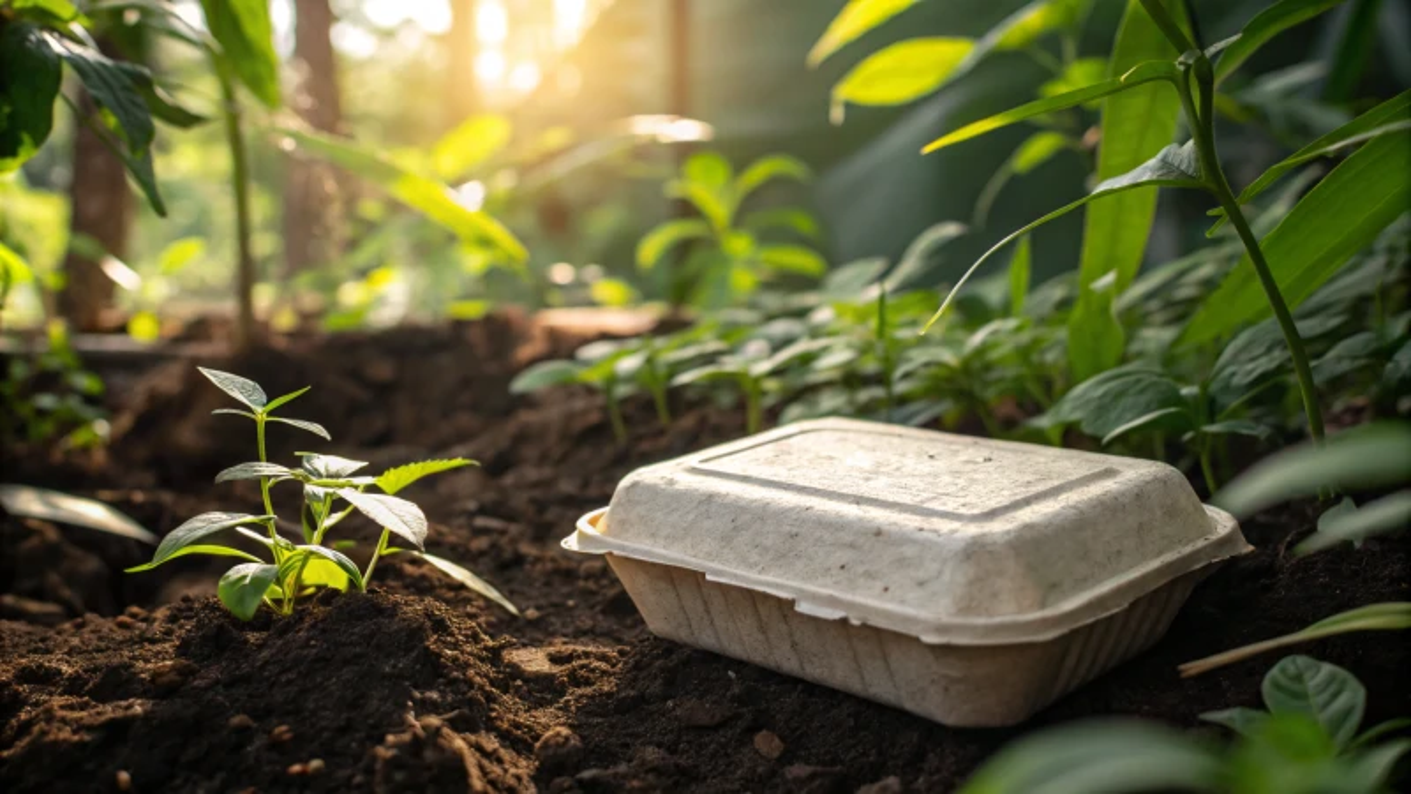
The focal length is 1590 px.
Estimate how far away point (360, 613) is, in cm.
60.0
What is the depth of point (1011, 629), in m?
0.518
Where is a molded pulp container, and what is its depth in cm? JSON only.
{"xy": [912, 563], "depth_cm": 54.4}
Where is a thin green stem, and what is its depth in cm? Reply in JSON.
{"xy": [1246, 233], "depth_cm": 55.7}
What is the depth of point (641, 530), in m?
0.630
